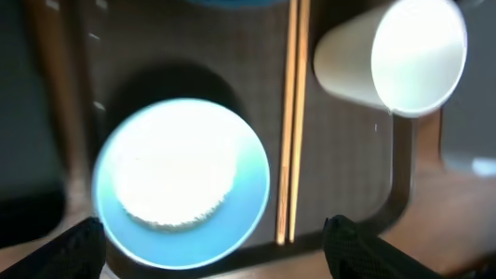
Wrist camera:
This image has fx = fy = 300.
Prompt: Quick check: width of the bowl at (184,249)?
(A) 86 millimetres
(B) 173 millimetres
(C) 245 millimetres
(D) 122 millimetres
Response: (D)

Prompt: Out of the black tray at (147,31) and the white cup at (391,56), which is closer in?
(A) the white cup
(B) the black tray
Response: (A)

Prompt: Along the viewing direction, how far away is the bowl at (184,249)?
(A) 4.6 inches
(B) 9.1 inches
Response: (B)

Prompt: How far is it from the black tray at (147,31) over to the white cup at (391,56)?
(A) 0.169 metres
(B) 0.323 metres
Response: (A)

